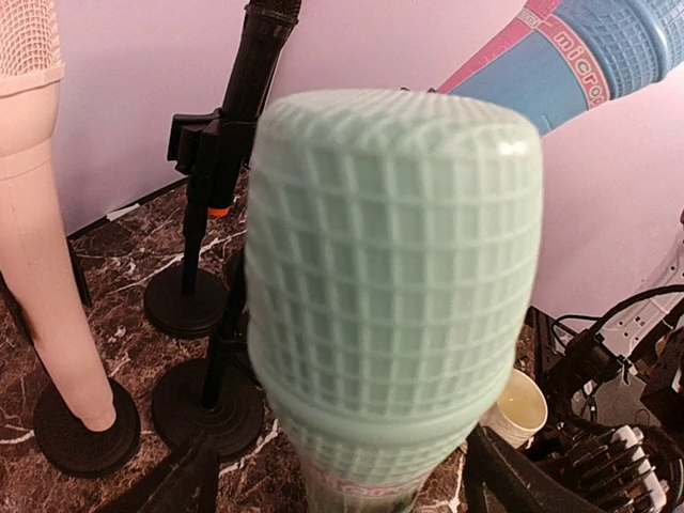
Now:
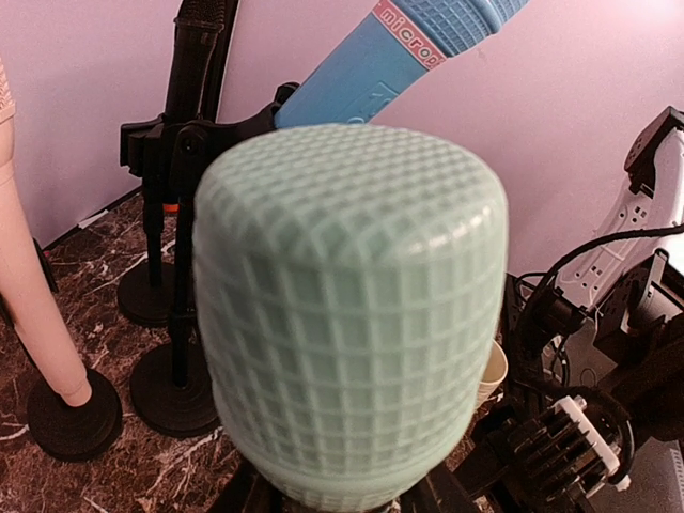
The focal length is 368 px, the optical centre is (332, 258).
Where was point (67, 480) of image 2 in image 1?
[73, 497]
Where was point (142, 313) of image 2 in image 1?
[170, 322]
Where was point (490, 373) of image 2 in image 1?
[526, 418]
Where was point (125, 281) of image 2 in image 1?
[154, 284]
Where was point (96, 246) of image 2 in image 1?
[124, 241]
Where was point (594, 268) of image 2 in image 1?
[638, 319]
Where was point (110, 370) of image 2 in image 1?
[130, 381]
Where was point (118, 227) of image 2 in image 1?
[149, 223]
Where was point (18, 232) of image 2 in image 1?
[49, 232]
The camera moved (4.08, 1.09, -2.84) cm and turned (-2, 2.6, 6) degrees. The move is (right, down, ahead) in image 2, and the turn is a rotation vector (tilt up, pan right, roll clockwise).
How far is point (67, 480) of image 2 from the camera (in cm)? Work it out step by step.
In image 1: (73, 497)
Lens distortion: too large to triangulate
Estimated depth ≈ 24.0 cm
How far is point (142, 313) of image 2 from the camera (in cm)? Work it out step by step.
In image 1: (170, 322)
Lens distortion: too large to triangulate
Estimated depth ≈ 40.7 cm
